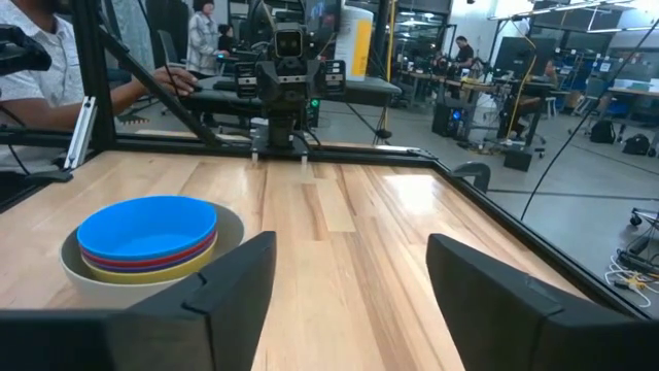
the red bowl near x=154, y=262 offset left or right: left: 5.9 inches
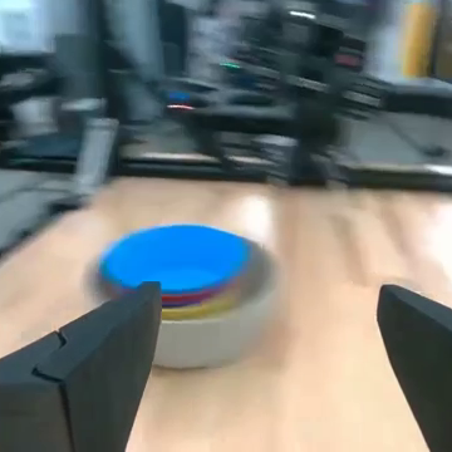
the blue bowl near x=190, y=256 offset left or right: left: 2.2 inches
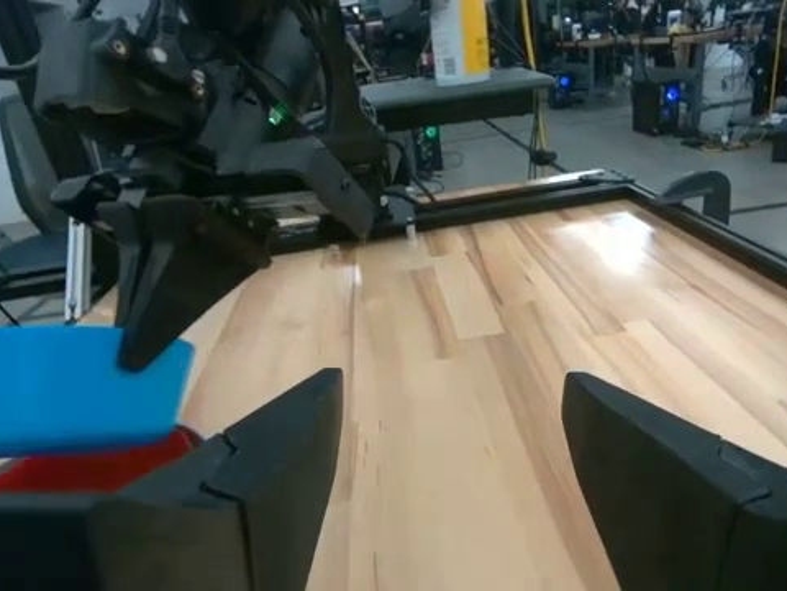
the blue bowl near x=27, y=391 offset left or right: left: 6.5 inches
